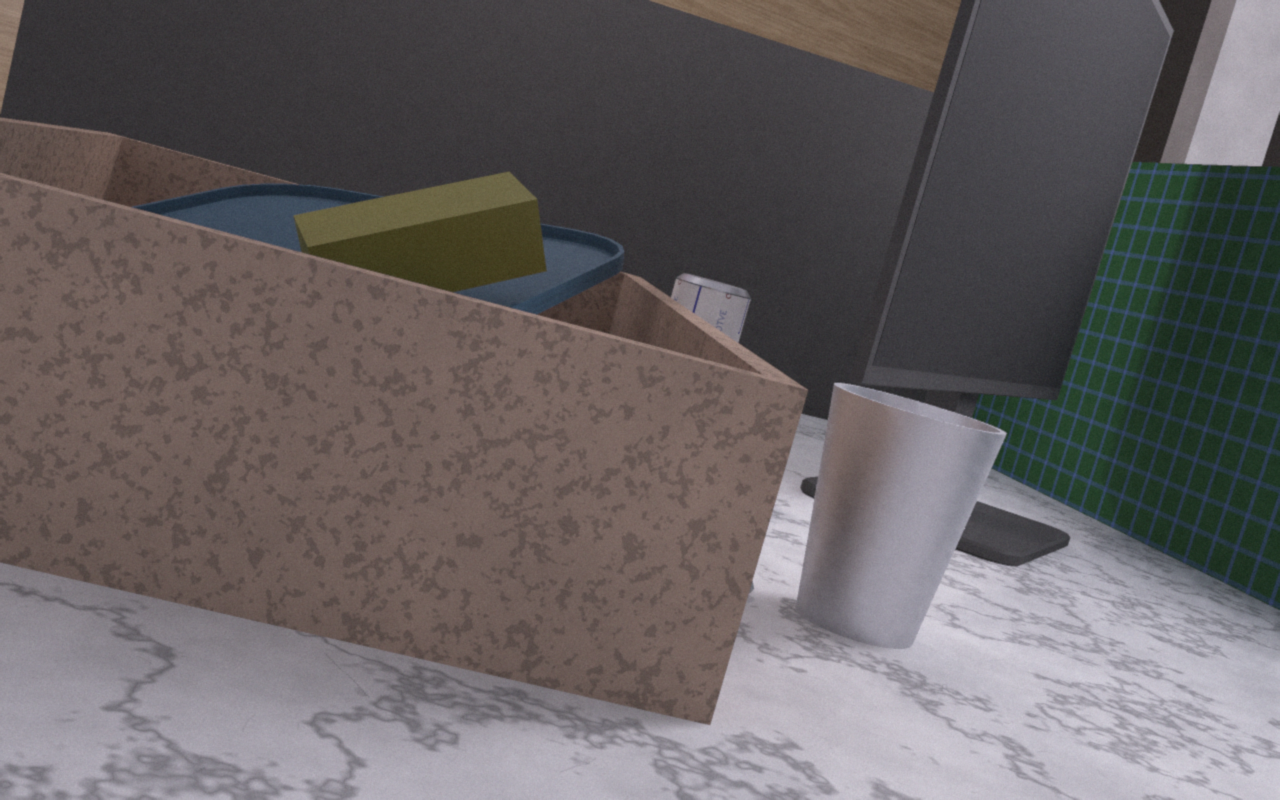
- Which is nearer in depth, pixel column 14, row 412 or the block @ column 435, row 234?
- Pixel column 14, row 412
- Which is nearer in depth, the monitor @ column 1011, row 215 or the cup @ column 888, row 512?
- The cup
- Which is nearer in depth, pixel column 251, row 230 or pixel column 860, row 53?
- Pixel column 251, row 230
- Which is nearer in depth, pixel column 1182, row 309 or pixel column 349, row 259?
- Pixel column 349, row 259
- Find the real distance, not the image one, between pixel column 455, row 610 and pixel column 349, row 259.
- 249 mm
